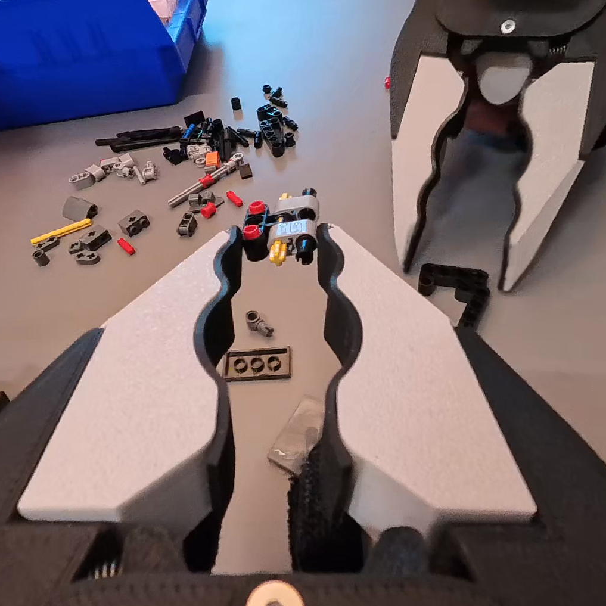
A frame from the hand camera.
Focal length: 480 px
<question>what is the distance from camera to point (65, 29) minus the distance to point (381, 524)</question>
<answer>270 mm</answer>
